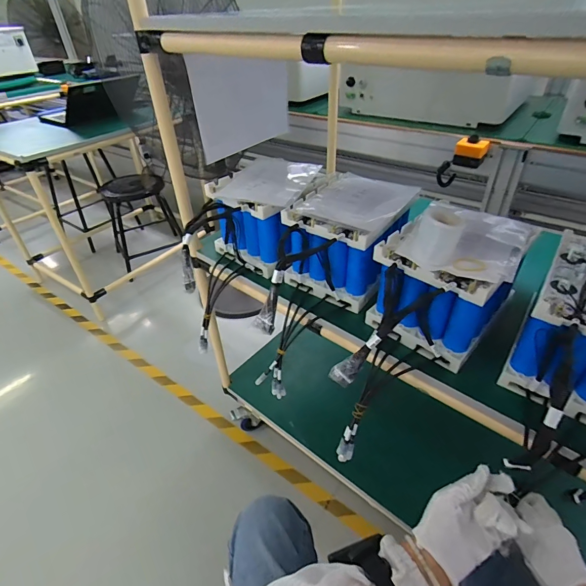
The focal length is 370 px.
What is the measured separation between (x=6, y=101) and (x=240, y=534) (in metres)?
2.568

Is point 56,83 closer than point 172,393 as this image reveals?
No

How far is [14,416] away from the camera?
1.434 metres

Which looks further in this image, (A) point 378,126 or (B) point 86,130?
(B) point 86,130

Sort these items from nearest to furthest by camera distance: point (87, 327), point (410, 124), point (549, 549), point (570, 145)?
point (549, 549) < point (570, 145) < point (410, 124) < point (87, 327)

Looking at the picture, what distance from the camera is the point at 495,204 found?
1.106 m

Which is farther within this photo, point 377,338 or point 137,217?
point 137,217

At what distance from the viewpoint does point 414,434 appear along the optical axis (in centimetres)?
93.2

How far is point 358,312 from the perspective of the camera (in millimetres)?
681

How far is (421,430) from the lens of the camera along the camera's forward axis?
923mm

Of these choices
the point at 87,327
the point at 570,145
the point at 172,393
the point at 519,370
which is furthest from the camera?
the point at 87,327

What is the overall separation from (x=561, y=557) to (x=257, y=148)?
1423 millimetres

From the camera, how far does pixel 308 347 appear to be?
1249 millimetres

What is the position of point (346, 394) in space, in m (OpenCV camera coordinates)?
(0.152, 0.288, 1.033)

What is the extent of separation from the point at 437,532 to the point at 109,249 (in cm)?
217.9

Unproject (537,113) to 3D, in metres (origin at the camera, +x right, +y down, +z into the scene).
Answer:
(0.761, -0.558, 1.138)

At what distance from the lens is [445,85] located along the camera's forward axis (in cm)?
102.5

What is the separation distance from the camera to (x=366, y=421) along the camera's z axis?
3.186 ft

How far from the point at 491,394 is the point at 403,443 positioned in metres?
0.461

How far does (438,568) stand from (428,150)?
3.556ft

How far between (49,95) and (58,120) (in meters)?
0.961

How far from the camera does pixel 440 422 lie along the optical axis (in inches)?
35.23

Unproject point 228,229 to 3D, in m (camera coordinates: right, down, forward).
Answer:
(-0.138, -0.136, 0.781)
